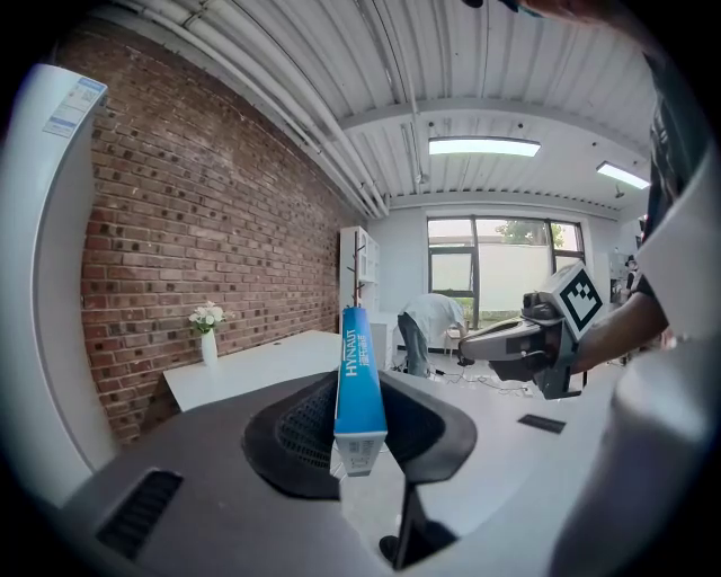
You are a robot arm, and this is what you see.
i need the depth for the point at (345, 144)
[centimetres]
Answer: Approx. 132.9 centimetres
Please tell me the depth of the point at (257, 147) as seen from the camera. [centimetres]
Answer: Approx. 92.0 centimetres
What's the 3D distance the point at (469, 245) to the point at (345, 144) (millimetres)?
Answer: Approx. 2918 millimetres
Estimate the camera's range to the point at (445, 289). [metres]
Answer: Approx. 3.127 metres
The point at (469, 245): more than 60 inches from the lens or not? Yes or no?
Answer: Yes
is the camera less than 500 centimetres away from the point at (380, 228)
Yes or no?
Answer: Yes
